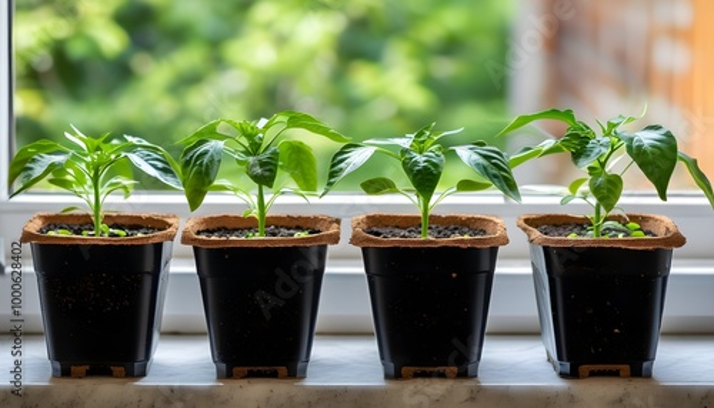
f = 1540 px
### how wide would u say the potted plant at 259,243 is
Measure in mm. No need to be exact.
about 98 millimetres

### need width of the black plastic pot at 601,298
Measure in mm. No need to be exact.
about 105 millimetres

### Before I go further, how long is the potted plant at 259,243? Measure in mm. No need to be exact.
about 160 millimetres

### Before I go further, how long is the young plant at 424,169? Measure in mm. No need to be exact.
about 113 millimetres

